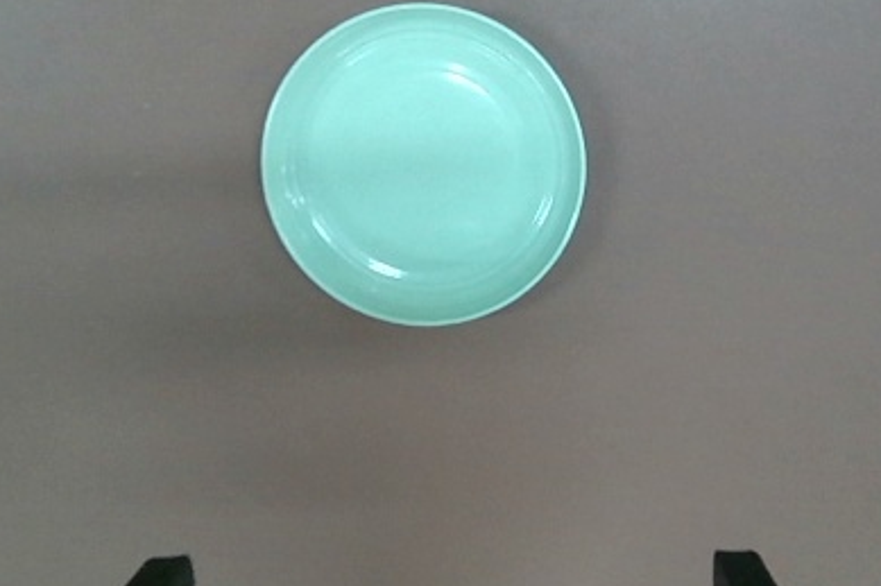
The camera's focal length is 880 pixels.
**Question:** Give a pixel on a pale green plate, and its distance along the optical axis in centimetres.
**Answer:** (422,166), 56 cm

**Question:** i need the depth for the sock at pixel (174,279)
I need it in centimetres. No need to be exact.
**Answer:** No sock in this image.

